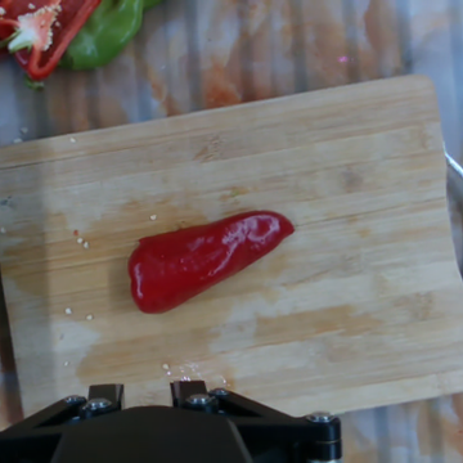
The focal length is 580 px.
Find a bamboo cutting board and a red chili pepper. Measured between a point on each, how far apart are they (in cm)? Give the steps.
Bamboo cutting board: pixel (333, 329), depth ≈ 43.1 cm
Red chili pepper: pixel (184, 259), depth ≈ 41.3 cm
Gap in the image plane ≈ 12.3 cm
Depth gap = 43.1 - 41.3 = 1.8 cm
Distance = sqrt(gap in the image plane^2 + depth gap^2) = sqrt(12.3^2 + 1.8^2) = 12.4 cm
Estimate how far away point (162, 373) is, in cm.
43.4
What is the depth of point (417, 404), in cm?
44.5
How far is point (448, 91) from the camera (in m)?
0.44
